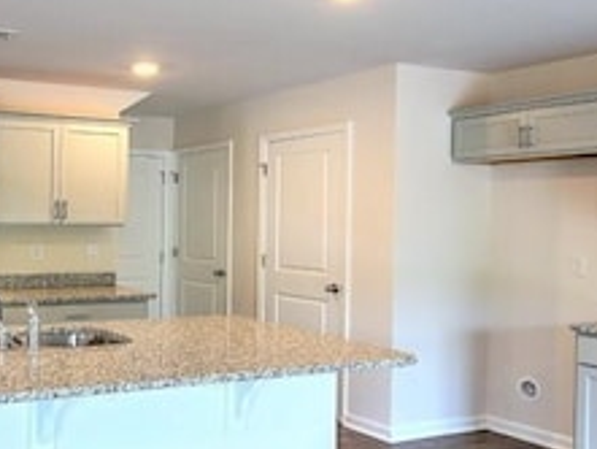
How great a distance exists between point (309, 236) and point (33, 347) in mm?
3037

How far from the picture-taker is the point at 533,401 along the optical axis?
522 cm

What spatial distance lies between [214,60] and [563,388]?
9.17 feet

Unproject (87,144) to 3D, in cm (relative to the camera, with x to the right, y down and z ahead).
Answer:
(-143, -54, 520)

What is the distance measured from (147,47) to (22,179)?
1.37 metres

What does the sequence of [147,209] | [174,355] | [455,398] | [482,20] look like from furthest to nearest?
[147,209], [455,398], [482,20], [174,355]

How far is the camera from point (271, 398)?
10.6 ft

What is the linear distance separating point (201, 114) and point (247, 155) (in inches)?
31.9

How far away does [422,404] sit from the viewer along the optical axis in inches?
205

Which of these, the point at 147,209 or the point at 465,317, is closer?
the point at 465,317

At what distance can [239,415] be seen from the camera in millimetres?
3130

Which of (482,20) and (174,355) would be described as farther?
(482,20)

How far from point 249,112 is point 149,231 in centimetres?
159

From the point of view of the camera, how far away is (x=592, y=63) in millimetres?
4865

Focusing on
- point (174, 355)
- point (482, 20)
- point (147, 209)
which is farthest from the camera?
point (147, 209)

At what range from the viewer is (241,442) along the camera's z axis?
316cm

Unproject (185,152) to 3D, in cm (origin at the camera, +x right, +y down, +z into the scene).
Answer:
(-103, -64, 697)

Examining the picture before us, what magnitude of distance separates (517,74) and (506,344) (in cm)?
169

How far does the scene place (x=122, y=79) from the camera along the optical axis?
5.22m

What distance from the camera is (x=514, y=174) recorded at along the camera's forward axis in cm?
534

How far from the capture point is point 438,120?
5191 millimetres

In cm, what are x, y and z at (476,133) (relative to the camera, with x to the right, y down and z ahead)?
(103, -55, 510)

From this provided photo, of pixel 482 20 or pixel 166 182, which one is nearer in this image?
pixel 482 20
